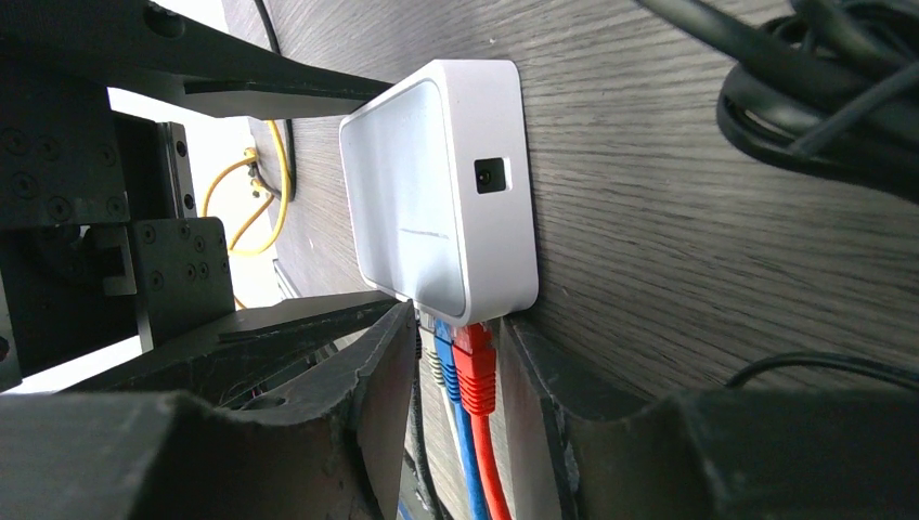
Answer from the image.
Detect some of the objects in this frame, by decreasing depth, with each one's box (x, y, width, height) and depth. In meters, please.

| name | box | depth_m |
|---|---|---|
| red ethernet cable | [453, 324, 59, 196] | 0.145 |
| black cable | [725, 352, 194, 39] | 0.071 |
| black cable | [636, 0, 283, 203] | 0.054 |

